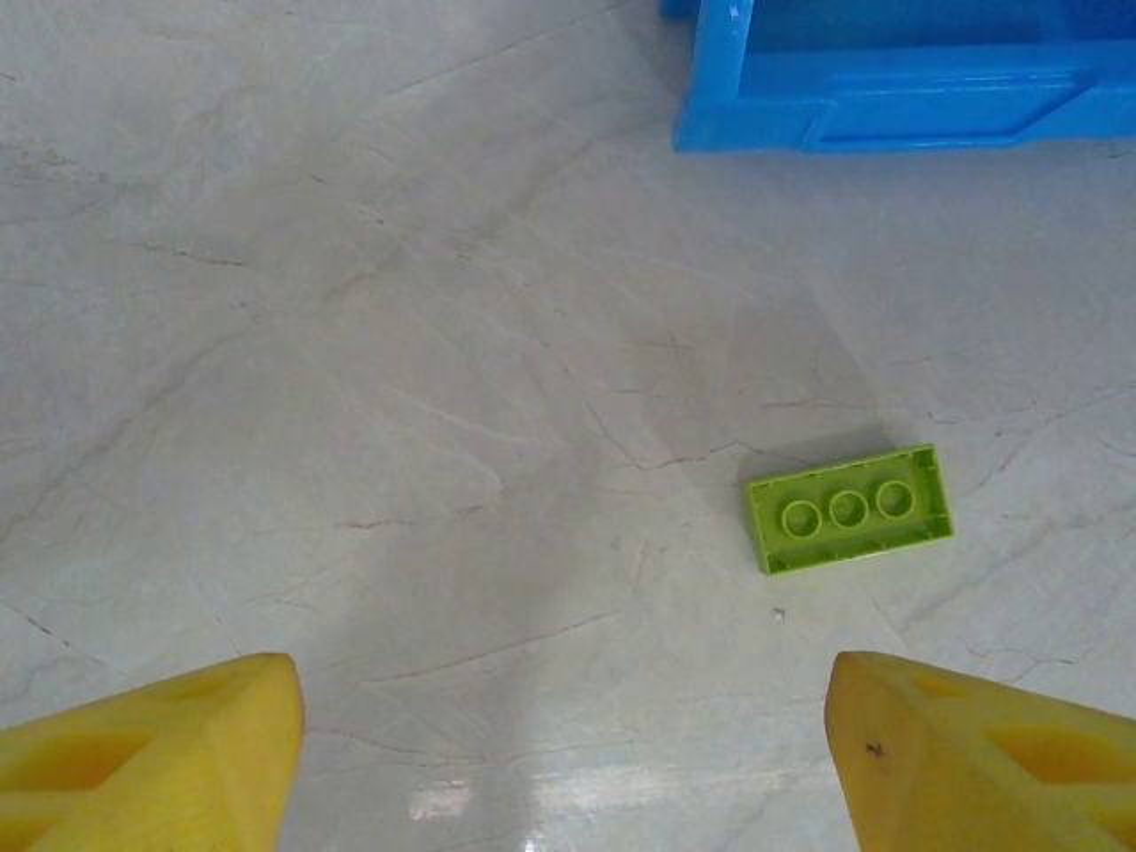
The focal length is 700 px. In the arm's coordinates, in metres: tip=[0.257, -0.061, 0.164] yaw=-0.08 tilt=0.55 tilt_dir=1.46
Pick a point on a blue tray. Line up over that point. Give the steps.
Blue tray: at (806, 75)
Spot straight below the gripper: (552, 573)
Offset right in the image ≈ 0.070 m
Offset up in the image ≈ 0.142 m
Image right, in the arm's axes = (cos(yaw), sin(yaw)) = (cos(-0.08), sin(-0.08)) = (0.997, -0.080)
Image up, in the arm's axes = (-sin(yaw), cos(yaw)) = (0.080, 0.997)
Move = offset right × image right + offset up × image up = 0.070 × (0.997, -0.080) + 0.142 × (0.080, 0.997) = (0.081, 0.136) m
Target = tip + move = (0.257, -0.061) + (0.081, 0.136) = (0.338, 0.075) m
Length of the move = √(0.081² + 0.136²) = 0.158 m
Already lined up (within 0.02 m)? 0.158 ≥ 0.02, so no
